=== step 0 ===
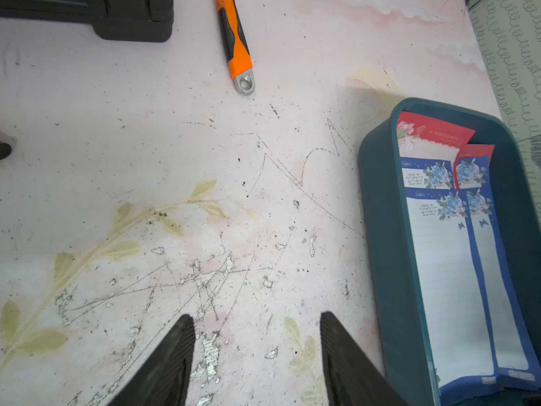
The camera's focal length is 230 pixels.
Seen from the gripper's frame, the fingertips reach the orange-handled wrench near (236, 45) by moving 23 millimetres left, 115 millimetres up and 241 millimetres forward.
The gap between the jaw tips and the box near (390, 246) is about 211 millimetres.
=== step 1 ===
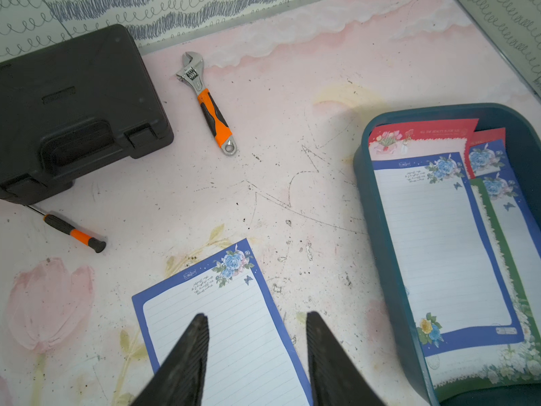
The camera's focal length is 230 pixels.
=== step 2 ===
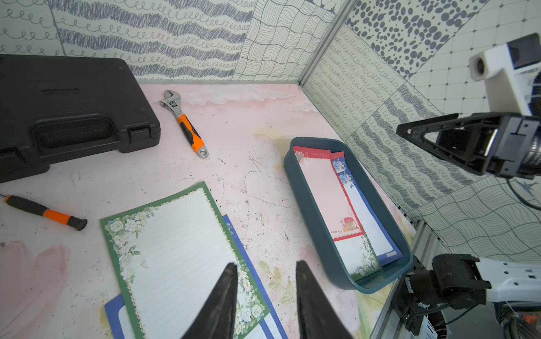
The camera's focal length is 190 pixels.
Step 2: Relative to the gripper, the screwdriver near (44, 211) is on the left.
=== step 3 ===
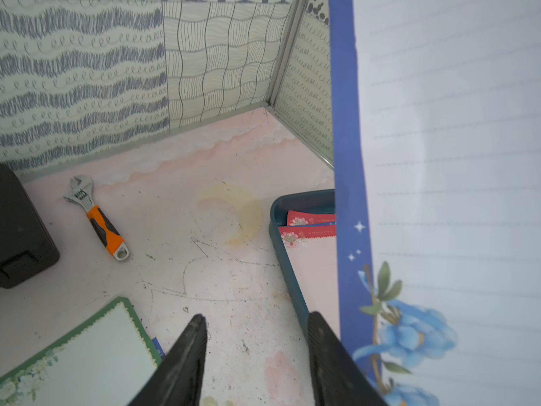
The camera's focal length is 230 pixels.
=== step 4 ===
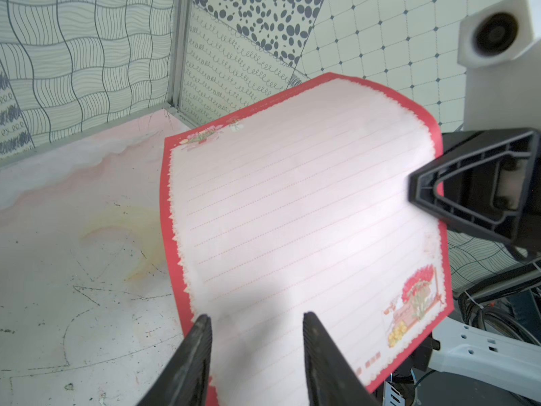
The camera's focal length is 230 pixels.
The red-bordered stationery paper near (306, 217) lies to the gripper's right.
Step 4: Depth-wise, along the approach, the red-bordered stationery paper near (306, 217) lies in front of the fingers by 42 millimetres.
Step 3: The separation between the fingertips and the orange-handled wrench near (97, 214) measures 432 millimetres.
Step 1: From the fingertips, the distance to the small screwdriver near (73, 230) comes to 334 millimetres.
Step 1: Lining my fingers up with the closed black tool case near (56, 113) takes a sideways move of 266 millimetres left.
